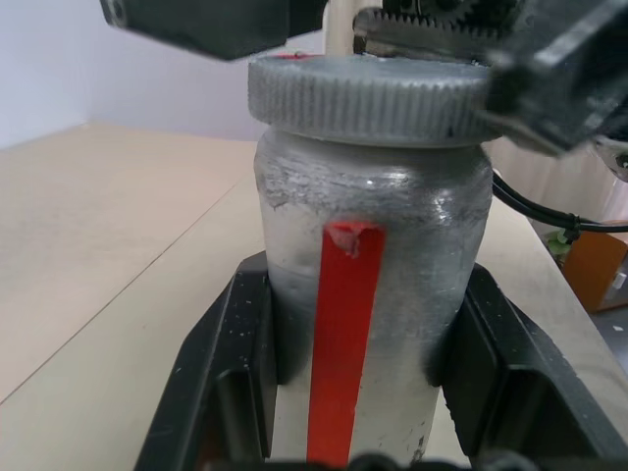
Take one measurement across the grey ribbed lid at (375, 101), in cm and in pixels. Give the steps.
True span ≈ 3.3 cm
Endpoints: (248, 92), (472, 108)
Span in the image = √((472 − 248)² + (108 − 92)²) = 225 px
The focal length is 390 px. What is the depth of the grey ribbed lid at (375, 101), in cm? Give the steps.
Depth = focal length × true span ÷ span in the image = 390 × 3.3 ÷ 225 = 5.7 cm
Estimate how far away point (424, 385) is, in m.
0.077
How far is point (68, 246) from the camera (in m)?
0.345
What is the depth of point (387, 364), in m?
0.069
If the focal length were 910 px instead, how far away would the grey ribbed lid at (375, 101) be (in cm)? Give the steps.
Depth = focal length × true span ÷ span in the image = 910 × 3.3 ÷ 225 = 13.3 cm
